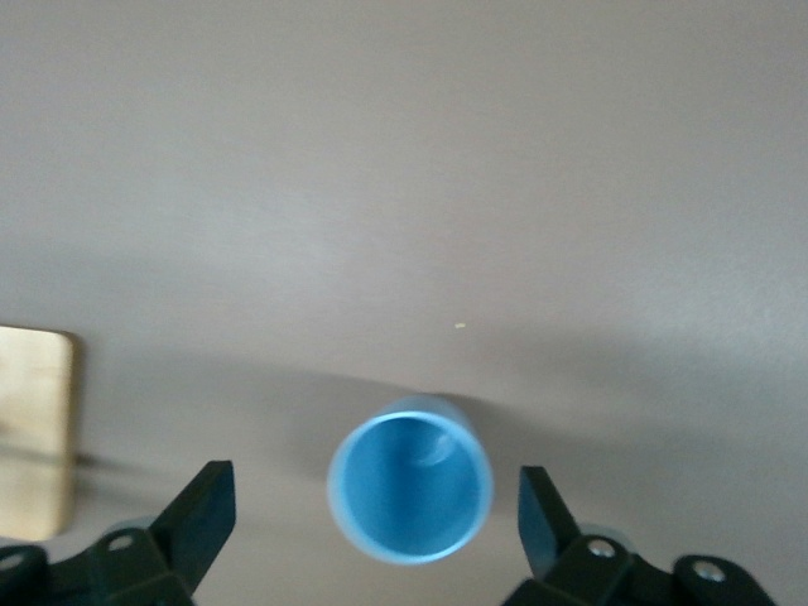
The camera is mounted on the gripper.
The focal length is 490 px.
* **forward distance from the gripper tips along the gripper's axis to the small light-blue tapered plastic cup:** 6 inches
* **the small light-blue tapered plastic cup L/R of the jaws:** right
